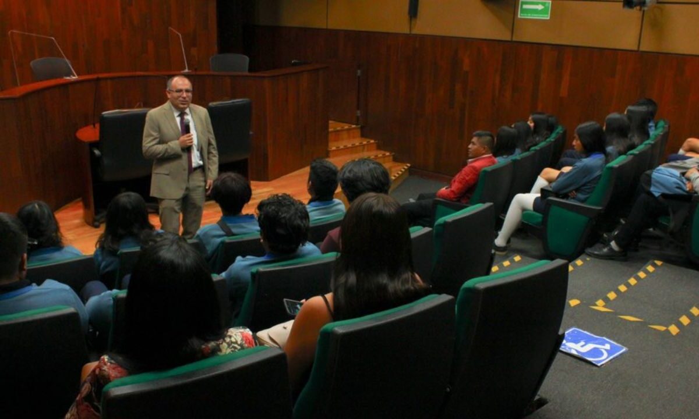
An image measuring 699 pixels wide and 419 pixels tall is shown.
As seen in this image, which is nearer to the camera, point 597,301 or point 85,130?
point 597,301

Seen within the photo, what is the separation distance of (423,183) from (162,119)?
150 inches

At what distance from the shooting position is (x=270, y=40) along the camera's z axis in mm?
8688

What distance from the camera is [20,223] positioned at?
200 cm

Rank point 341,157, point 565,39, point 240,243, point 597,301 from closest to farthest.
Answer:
point 240,243 < point 597,301 < point 565,39 < point 341,157

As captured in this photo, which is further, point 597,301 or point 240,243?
point 597,301

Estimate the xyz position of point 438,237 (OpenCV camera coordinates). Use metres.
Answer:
(0.36, 0.11, 2.61)

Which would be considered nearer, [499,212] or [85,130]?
[499,212]

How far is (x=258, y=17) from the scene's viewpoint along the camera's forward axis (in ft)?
28.9

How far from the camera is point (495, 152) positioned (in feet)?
15.6

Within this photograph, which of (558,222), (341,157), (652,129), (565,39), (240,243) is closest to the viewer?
(240,243)

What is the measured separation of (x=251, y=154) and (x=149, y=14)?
89.0 inches

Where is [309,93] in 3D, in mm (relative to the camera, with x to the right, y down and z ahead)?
(-423, -1213, 6777)

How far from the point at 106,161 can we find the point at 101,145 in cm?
13

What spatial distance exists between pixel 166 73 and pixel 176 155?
8.00ft

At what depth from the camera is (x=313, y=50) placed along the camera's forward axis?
8.13m

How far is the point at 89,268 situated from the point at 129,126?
260 cm

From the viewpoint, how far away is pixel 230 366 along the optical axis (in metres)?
1.32

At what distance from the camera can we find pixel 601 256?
13.2ft

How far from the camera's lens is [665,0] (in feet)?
17.4

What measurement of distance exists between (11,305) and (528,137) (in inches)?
172

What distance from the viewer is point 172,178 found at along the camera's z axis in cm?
392

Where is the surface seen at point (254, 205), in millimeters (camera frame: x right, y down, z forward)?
(-828, -38, 5641)
